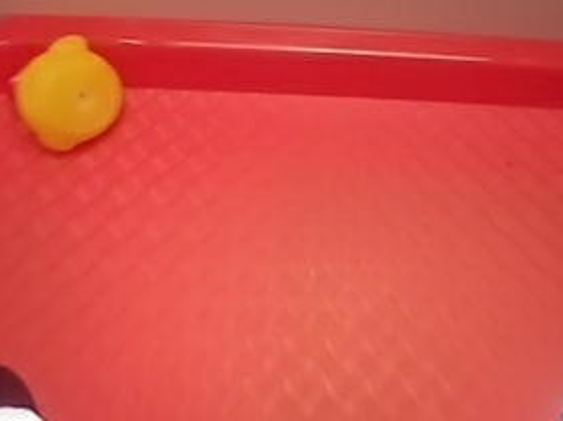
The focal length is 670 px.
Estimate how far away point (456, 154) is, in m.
0.230
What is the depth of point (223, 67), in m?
0.229
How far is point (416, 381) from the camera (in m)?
0.201
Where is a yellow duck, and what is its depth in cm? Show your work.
Location: (65, 90)
Opposite edges: (32, 131), (104, 59)
Span in the image = √((104 − 32)² + (131 − 59)²) = 102 px
True span ≈ 3.2 cm
Depth = focal length × true span / span in the image = 670 × 3.2 / 102 = 21.0 cm
